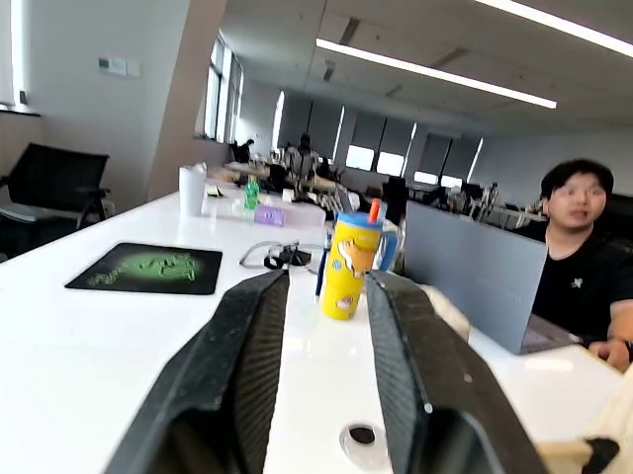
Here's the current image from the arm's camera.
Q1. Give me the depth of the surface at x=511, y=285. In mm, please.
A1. About 526 millimeters.

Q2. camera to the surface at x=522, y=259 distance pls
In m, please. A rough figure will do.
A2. It's roughly 0.49 meters from the lens.

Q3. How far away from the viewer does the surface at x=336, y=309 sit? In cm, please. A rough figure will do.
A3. That's 56 centimeters.

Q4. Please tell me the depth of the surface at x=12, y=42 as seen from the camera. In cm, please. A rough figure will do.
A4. The depth is 163 centimeters.

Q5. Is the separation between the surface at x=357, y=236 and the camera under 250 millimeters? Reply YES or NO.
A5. NO

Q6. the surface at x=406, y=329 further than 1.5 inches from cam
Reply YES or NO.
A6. YES

